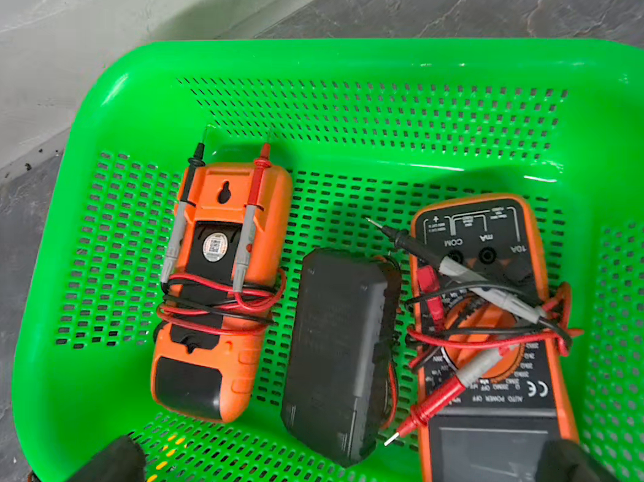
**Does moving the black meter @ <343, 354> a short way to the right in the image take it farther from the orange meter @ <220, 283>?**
Yes.

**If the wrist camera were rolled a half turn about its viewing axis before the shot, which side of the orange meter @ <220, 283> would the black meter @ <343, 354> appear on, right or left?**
Left.

